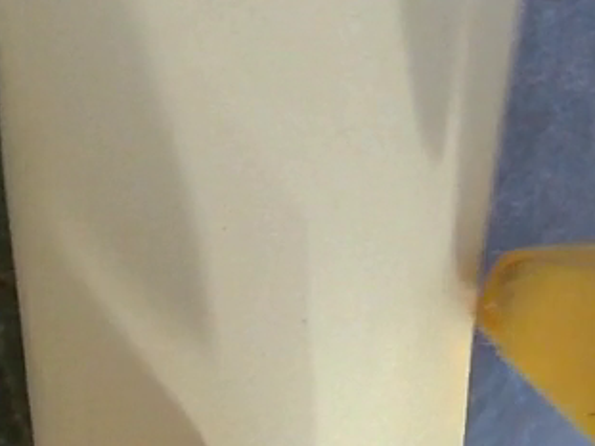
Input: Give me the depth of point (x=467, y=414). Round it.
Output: 18 centimetres
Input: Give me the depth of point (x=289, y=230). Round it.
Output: 10 centimetres
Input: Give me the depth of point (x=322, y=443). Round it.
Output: 12 centimetres
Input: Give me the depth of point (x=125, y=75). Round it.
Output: 8 centimetres
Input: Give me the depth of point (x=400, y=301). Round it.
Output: 13 centimetres
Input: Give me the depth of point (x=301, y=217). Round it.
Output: 11 centimetres
